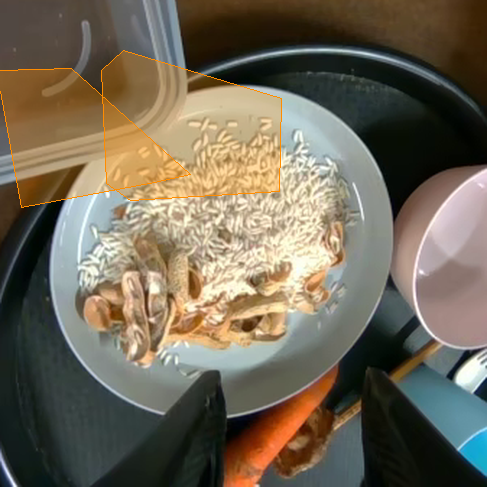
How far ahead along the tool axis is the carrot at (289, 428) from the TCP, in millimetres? 137 mm.
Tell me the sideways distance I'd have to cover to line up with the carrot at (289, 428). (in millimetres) 4 mm left.
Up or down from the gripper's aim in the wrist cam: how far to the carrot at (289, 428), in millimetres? 169 mm down.
